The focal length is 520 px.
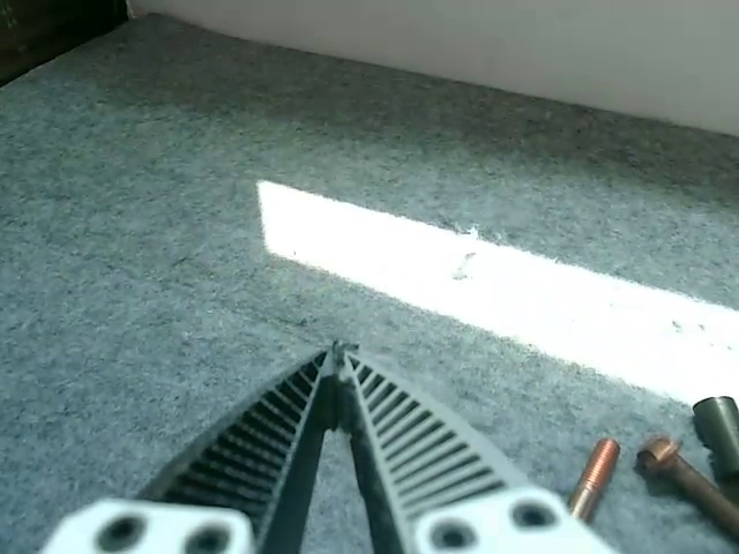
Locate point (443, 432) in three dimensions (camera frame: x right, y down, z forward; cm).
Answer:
(1.4, 2.8, 9.5)

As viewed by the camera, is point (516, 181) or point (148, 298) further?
point (516, 181)

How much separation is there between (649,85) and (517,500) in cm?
42.6

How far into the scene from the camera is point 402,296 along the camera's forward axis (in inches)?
11.52

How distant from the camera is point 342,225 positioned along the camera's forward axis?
33.2 cm

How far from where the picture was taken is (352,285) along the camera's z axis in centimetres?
29.8

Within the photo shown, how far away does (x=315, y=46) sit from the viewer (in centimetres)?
49.4

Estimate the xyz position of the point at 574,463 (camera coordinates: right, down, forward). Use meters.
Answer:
(0.090, 0.082, 0.229)

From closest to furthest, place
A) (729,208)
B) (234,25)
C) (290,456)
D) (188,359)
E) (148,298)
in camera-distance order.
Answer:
(290,456) → (188,359) → (148,298) → (729,208) → (234,25)

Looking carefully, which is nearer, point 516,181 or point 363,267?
point 363,267

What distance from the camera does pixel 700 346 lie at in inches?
10.70

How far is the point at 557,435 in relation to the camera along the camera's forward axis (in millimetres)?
238

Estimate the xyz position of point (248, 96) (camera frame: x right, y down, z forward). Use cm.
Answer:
(-10.2, -15.2, 44.0)

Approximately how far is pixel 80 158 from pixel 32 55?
0.569ft

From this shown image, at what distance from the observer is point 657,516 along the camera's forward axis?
8.45 inches

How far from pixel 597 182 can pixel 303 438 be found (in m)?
0.329

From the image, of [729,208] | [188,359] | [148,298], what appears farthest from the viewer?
[729,208]

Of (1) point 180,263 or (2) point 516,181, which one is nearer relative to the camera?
(1) point 180,263

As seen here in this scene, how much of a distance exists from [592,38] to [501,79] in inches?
2.99

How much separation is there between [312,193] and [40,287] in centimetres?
17.0

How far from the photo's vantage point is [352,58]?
1.600 ft

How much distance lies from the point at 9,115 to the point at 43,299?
0.718 ft

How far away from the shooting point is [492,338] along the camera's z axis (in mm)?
274
